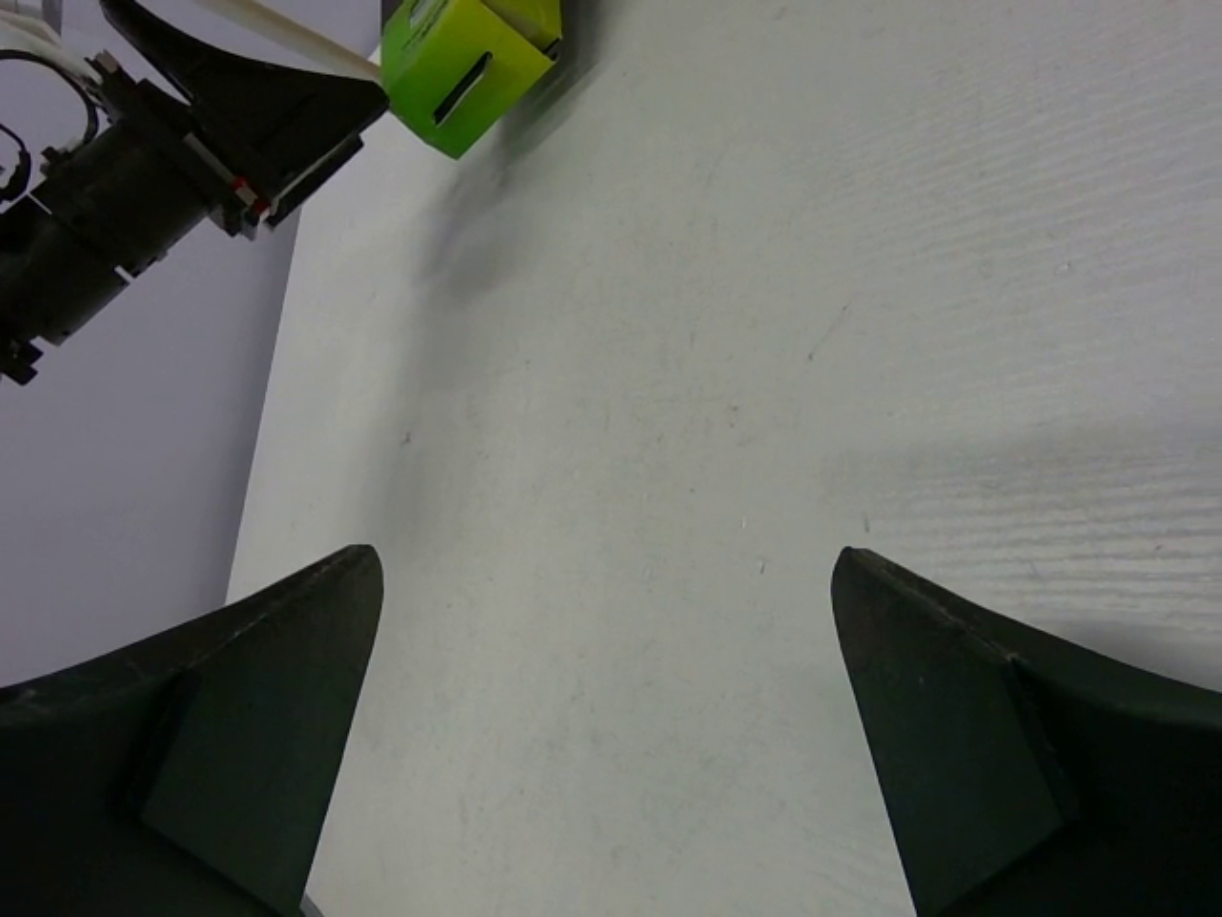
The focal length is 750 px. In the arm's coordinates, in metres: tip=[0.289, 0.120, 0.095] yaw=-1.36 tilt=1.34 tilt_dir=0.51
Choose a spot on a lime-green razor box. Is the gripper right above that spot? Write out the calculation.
Lime-green razor box: at (461, 58)
Where the gripper would land: (872, 595)
Error right in the image: about -0.162 m
Error up in the image: about 0.286 m
Image right, in the arm's axes = (cos(yaw), sin(yaw)) = (cos(-1.36), sin(-1.36)) = (0.209, -0.978)
Image up, in the arm's axes = (-sin(yaw), cos(yaw)) = (0.978, 0.209)
Move = error right * image right + error up * image up = -0.162 * (0.209, -0.978) + 0.286 * (0.978, 0.209) = (0.246, 0.218) m
New position = tip + move = (0.289, 0.120) + (0.246, 0.218) = (0.535, 0.338) m
Length of the move = sqrt(0.246^2 + 0.218^2) = 0.329 m
Lined up (within 0.02 m)? 0.329 >= 0.02, so no
